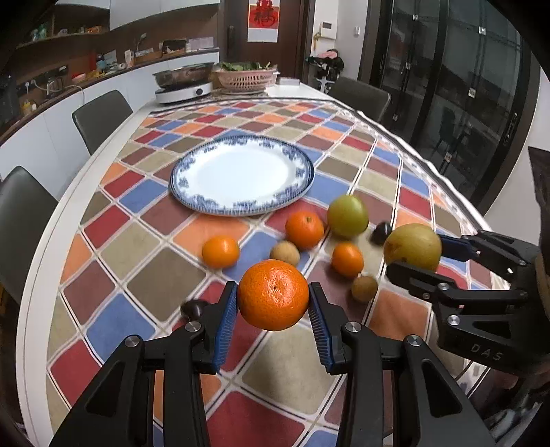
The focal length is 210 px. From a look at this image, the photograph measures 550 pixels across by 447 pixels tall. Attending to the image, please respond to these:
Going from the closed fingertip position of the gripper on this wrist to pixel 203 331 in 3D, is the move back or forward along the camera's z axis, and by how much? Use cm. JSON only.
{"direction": "back", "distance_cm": 5.8}

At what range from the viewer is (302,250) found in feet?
0.738

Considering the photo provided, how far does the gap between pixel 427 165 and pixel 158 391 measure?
0.648 m

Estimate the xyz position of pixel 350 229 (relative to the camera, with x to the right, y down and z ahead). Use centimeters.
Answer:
(8.3, -0.4, 21.5)

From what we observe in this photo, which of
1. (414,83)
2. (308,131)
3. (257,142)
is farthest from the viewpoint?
(414,83)

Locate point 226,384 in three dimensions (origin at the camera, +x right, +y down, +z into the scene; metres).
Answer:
(-0.037, 0.119, 0.133)

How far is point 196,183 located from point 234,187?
57mm

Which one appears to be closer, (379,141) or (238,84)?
(379,141)

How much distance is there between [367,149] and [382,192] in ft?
0.551

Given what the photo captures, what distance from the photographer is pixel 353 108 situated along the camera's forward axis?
0.696 m

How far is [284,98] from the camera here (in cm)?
68.3

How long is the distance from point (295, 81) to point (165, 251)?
1118 millimetres

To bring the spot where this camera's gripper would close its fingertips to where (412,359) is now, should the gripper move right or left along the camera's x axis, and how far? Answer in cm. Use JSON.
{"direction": "right", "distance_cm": 4.8}

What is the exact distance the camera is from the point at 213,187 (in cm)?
28.4

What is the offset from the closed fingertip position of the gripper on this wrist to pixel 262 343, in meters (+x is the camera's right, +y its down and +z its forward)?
(-0.009, 0.056, 0.029)

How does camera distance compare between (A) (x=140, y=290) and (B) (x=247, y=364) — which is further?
(A) (x=140, y=290)

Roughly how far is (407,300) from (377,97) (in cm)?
79.6

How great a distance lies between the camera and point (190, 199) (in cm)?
25.3

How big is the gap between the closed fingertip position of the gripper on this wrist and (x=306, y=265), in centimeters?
8.9

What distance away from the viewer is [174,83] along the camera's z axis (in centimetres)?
59.6

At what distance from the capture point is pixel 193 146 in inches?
14.93

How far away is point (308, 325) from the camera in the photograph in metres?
0.171

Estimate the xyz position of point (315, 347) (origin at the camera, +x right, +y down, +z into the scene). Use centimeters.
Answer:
(3.6, 9.6, 15.9)

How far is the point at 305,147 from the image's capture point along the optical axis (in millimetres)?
388

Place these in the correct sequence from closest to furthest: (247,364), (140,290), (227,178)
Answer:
(247,364) → (140,290) → (227,178)

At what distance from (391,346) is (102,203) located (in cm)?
39.6
